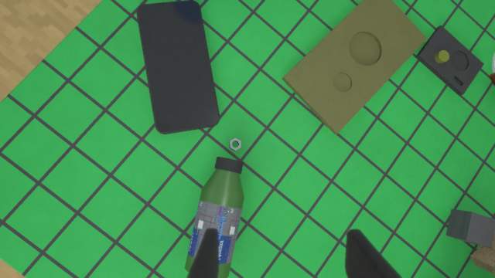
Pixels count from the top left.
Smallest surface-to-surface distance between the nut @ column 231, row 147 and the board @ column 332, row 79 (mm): 92
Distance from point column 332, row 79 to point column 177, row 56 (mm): 190
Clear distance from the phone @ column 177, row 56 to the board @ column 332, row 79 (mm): 84
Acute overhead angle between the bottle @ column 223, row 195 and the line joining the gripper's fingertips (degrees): 79
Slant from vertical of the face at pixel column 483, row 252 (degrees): 15
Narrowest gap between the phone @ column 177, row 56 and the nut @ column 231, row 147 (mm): 24
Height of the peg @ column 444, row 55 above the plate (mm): 8
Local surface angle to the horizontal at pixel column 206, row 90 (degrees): 0
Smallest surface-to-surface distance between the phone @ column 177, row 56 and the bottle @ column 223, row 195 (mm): 38
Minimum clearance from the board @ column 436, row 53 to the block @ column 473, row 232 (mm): 152
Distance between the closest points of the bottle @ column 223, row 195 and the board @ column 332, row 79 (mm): 110
